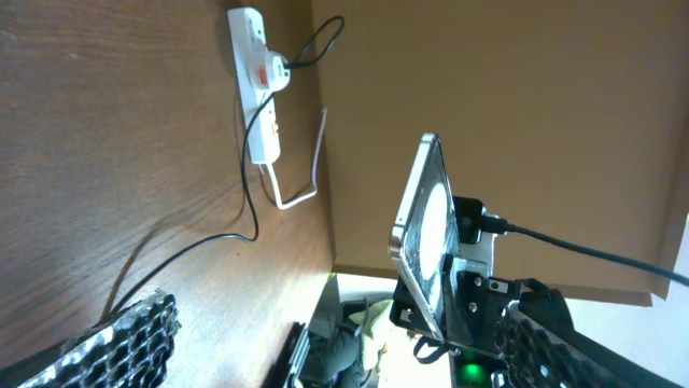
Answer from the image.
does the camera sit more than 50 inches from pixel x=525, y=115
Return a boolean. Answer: false
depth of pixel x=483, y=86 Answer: About 76.0 centimetres from the camera.
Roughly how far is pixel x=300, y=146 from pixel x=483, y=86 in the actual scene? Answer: Around 41.9 centimetres.
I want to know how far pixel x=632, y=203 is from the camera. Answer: 76.1 centimetres, roughly.
